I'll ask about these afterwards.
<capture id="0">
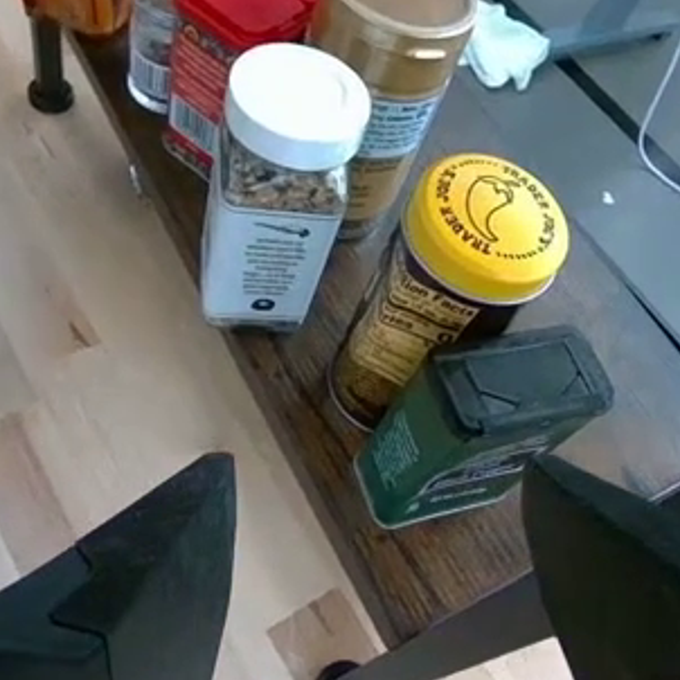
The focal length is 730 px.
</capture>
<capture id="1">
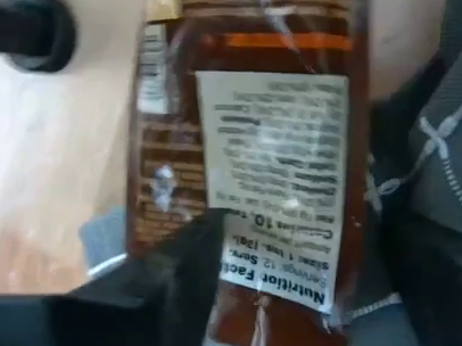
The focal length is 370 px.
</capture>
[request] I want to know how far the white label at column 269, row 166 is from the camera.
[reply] 99 mm
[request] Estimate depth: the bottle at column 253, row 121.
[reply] 100 mm
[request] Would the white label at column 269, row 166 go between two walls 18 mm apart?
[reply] Nope
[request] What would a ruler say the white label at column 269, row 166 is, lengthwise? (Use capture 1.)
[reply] 61 mm
